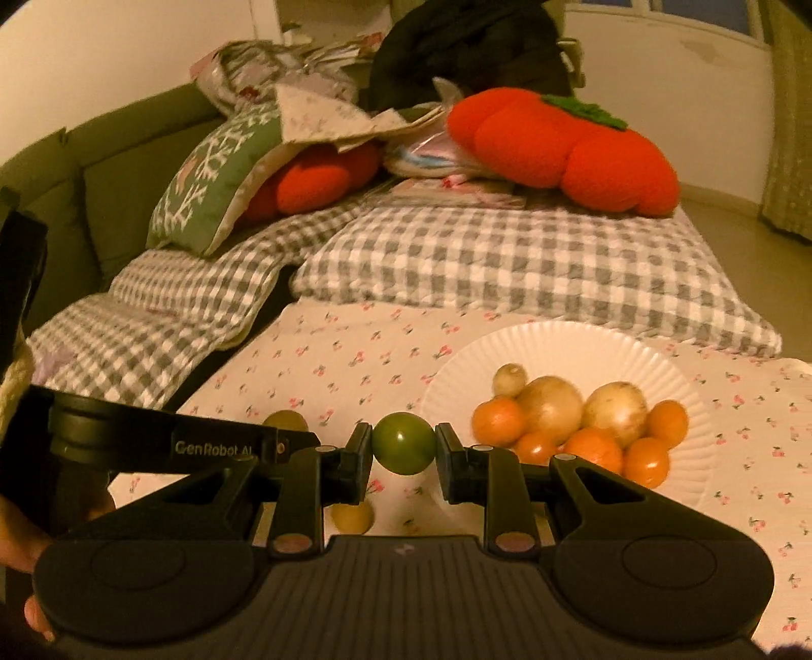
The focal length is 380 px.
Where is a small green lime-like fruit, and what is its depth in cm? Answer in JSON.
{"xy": [294, 420], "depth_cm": 21.2}
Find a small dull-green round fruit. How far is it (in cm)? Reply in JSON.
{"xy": [350, 519], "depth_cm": 23.3}
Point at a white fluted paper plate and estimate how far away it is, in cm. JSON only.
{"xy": [590, 356], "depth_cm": 28.9}
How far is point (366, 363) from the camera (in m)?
0.383
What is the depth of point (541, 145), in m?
0.396
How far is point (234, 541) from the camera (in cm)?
5.3
